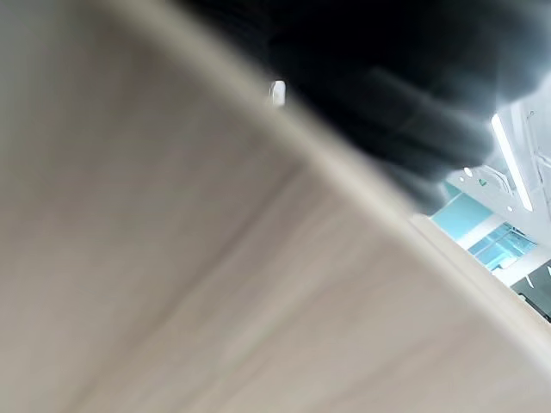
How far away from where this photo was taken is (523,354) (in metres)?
0.065

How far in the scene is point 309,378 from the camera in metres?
0.068

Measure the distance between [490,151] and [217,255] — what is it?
63 mm

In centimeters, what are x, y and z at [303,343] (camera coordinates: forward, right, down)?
(6.6, 0.5, 3.0)

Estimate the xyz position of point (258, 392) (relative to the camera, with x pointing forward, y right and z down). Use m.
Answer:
(0.071, -0.006, 0.045)

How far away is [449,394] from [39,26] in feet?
0.393

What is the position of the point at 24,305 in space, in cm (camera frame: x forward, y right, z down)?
(6.5, -6.2, 2.0)

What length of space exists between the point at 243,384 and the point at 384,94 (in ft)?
0.247

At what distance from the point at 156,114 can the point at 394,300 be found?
64 millimetres

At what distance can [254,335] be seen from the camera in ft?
0.216

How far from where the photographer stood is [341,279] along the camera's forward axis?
0.060 meters

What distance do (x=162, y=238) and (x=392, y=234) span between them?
0.164ft

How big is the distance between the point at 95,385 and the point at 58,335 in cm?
1.8

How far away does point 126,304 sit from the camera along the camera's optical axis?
65 millimetres

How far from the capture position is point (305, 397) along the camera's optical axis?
0.231ft

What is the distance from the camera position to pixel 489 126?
0.055 m

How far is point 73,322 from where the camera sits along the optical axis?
0.068m

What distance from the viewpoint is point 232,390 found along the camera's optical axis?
7.1cm
